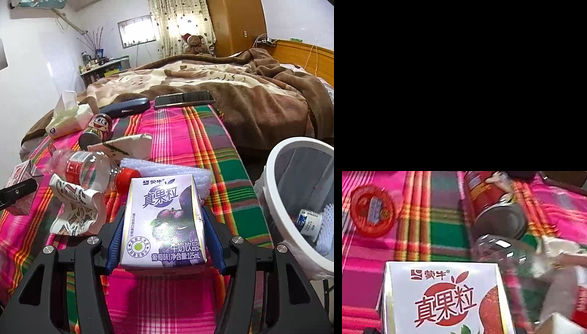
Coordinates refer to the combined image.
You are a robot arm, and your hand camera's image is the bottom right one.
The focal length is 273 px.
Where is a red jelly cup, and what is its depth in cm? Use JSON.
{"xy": [372, 211], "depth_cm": 22.1}
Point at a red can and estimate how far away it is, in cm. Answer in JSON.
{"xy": [489, 200], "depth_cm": 22.5}
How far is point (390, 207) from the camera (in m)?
0.217
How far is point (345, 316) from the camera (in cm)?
17.3
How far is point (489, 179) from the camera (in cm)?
24.5
